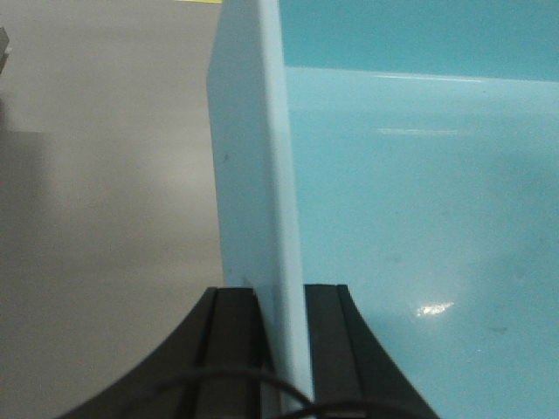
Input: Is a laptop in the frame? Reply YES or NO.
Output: NO.
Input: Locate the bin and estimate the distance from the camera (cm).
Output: (420, 218), 19.0 centimeters
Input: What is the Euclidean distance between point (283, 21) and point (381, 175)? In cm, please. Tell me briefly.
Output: They're about 7.7 centimeters apart.
